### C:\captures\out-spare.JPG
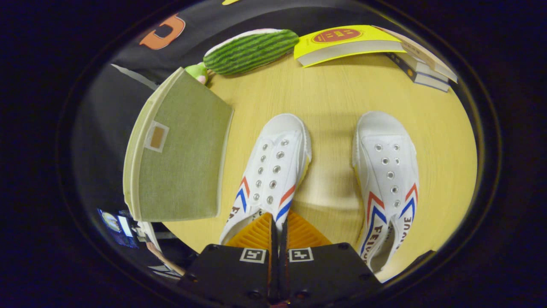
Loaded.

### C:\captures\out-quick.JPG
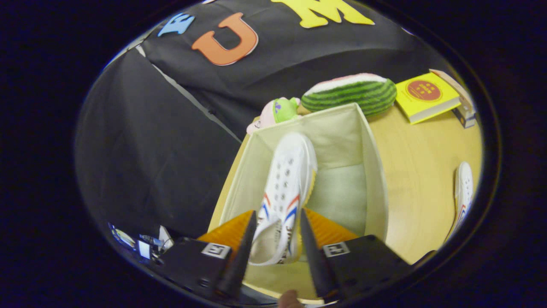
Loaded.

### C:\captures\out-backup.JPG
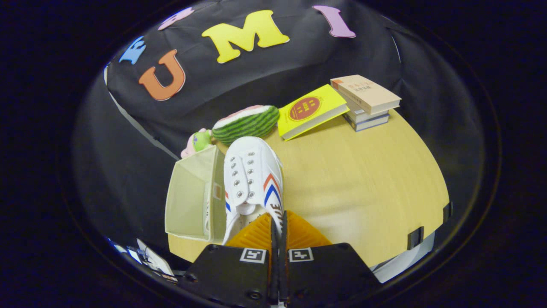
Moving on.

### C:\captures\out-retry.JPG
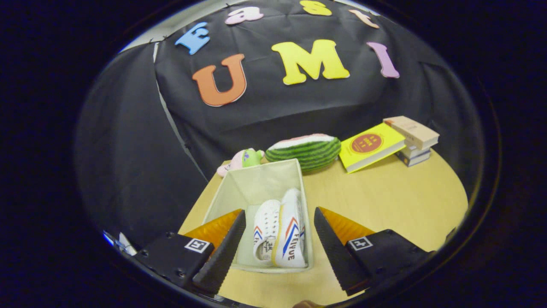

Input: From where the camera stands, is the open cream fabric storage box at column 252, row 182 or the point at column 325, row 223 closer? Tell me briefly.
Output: The nearer one is the point at column 325, row 223.
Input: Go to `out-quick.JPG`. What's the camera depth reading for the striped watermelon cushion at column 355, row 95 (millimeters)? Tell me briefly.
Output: About 268 mm.
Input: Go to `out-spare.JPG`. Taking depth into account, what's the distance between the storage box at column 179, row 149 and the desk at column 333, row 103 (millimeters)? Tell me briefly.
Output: 248 mm
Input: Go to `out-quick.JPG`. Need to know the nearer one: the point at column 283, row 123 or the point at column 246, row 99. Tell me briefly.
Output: Going with the point at column 283, row 123.
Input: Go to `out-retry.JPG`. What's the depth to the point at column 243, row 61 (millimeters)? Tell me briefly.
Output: Roughly 549 mm from the viewpoint.
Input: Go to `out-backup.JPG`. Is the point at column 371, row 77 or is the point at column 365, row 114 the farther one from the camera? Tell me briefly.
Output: The point at column 371, row 77 lies farther out.
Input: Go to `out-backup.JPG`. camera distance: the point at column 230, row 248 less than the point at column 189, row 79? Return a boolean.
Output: True
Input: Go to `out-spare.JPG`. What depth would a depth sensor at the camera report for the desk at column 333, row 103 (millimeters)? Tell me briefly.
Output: The depth is 190 mm.
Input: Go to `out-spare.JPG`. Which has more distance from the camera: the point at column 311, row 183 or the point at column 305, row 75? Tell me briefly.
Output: Looks like the point at column 305, row 75.
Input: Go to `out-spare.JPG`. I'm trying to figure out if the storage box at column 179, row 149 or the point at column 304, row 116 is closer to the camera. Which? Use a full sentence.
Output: The storage box at column 179, row 149 is nearer the lens.
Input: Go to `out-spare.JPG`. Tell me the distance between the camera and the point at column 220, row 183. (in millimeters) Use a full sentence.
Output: The camera is 239 mm from the point at column 220, row 183.
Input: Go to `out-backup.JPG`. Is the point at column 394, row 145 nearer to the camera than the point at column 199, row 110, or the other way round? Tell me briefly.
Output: The point at column 394, row 145 is nearer the lens.
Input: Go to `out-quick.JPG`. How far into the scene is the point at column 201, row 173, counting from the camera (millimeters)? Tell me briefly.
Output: Somewhere near 773 mm.
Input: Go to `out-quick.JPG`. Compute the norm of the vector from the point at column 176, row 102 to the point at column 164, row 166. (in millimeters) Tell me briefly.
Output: Just about 451 mm.
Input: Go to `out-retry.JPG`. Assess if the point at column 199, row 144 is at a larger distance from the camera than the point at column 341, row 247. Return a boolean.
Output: True
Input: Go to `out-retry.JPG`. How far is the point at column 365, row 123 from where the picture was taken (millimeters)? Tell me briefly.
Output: Roughly 653 mm.
